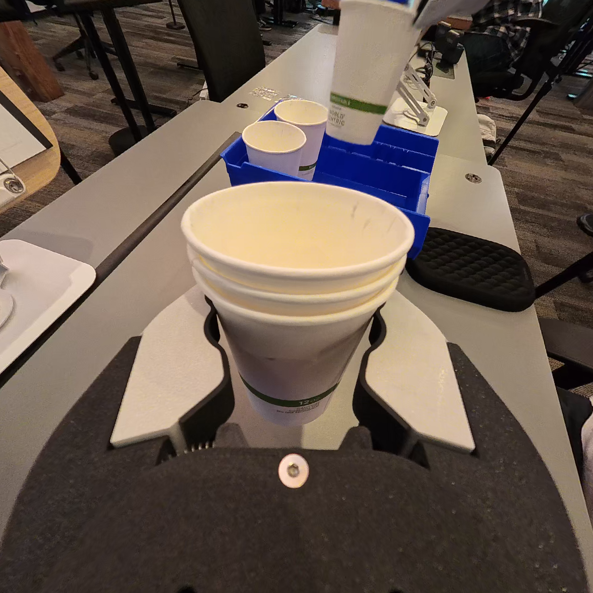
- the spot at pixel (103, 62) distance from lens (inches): 53.4
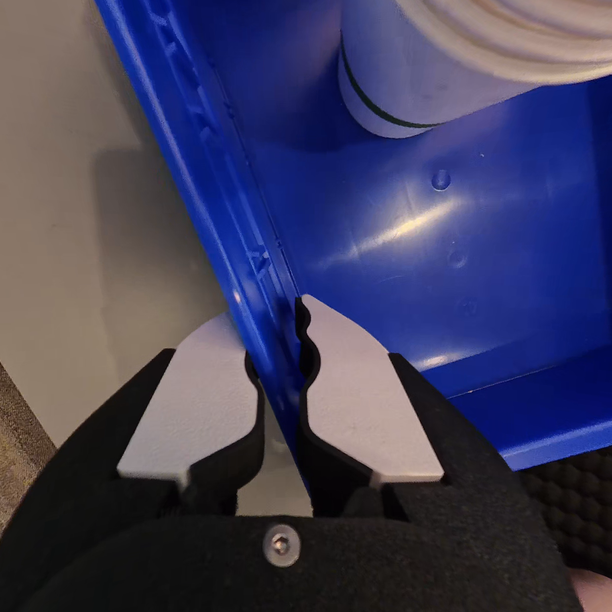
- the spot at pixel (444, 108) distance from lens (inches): 4.4
